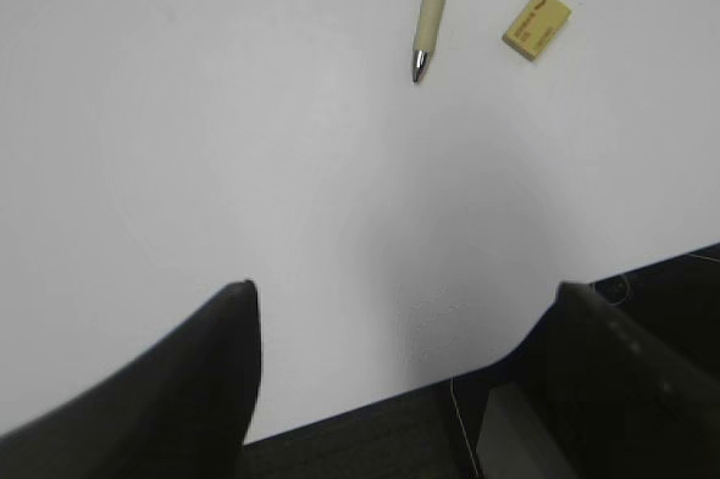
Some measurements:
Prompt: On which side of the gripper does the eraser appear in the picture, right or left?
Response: right

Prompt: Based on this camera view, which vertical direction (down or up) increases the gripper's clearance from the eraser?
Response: down

